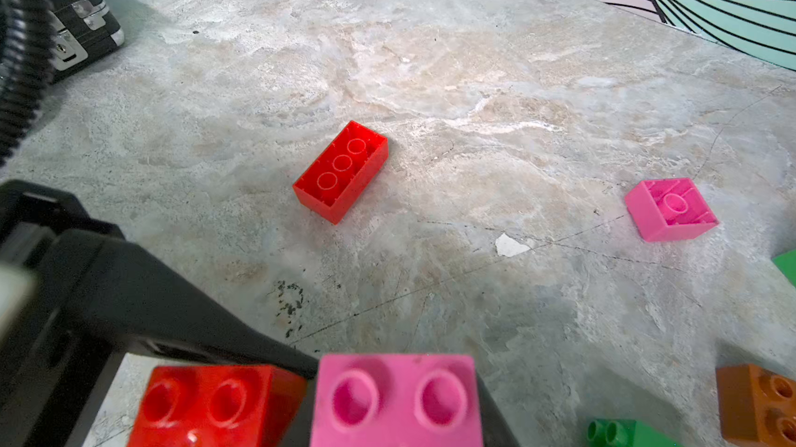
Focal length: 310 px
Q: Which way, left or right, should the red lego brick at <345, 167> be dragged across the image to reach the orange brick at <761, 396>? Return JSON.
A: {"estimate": "right"}
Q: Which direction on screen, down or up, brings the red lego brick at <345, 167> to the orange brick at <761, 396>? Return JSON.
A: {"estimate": "down"}
